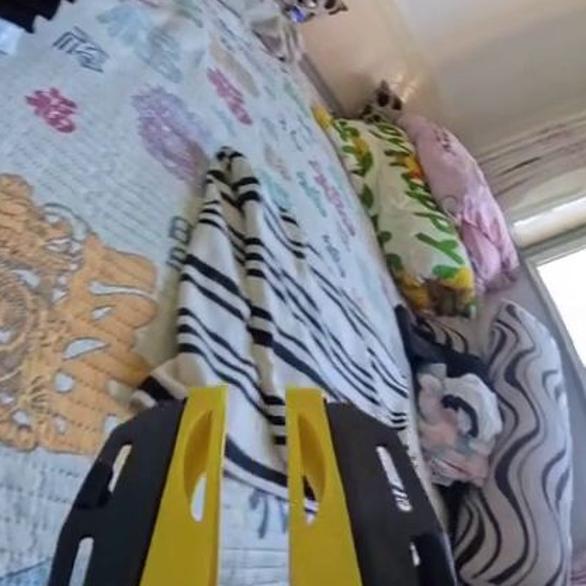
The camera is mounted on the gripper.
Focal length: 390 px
Is the distance from the camera to point (457,368) smaller than the distance from the camera to point (291,149)?
A) No
B) Yes
A
Estimate depth: point (90,49).
A) 33 centimeters
B) 20 centimeters
A
Where along the depth axis is point (284,34), counting from the camera?
A) 221 centimeters
B) 126 centimeters
B
